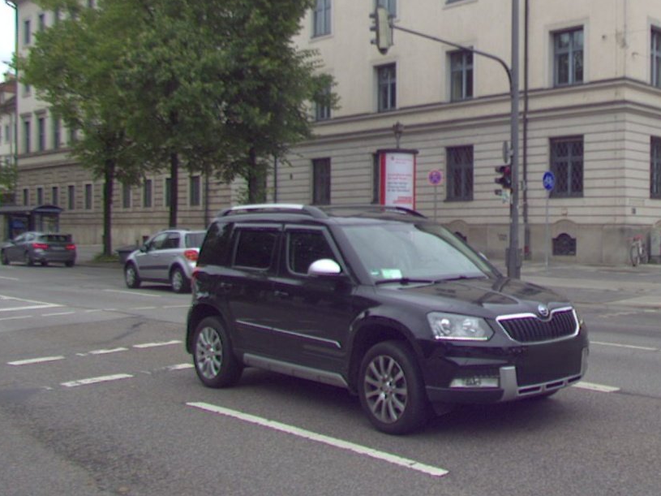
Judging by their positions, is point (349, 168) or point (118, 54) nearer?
point (118, 54)

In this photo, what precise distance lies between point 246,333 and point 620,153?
23.0 meters

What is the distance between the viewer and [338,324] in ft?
21.8

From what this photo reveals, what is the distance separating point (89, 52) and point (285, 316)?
2605cm

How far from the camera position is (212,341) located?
793 centimetres

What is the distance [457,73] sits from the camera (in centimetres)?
3461

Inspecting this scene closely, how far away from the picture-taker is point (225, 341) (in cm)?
773

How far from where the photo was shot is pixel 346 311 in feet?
20.8

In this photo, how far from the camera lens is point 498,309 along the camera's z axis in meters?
6.44

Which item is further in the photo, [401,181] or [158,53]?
[401,181]

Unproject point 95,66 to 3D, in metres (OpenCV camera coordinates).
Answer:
(-7.84, -6.09, 29.78)

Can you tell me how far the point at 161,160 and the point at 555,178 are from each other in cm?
1670

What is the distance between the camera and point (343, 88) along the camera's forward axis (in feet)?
130

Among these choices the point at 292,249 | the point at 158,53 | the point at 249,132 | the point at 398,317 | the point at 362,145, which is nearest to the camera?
the point at 398,317

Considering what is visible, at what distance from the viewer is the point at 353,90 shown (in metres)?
39.0

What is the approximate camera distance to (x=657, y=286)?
765 inches

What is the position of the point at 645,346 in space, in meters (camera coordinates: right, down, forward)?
(3.89, 1.20, 9.57)

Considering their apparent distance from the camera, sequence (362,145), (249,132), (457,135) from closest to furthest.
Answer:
1. (249,132)
2. (457,135)
3. (362,145)

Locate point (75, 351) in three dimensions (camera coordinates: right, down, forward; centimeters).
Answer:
(-300, 120, 1066)

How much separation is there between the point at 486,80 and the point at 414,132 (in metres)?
4.51

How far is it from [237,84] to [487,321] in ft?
74.7

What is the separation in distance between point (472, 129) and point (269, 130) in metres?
8.73

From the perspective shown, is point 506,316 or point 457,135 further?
point 457,135
